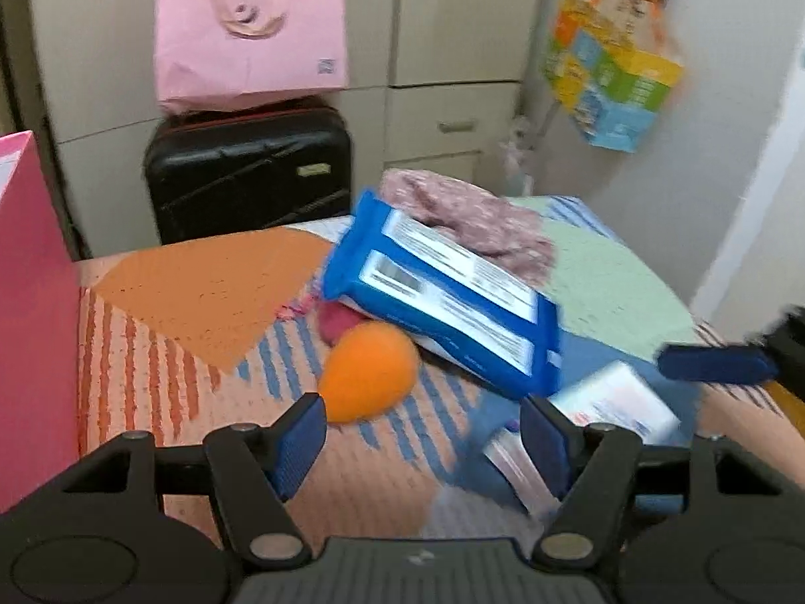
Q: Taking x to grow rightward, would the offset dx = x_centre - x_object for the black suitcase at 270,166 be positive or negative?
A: positive
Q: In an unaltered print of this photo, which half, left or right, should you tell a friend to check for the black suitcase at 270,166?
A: left
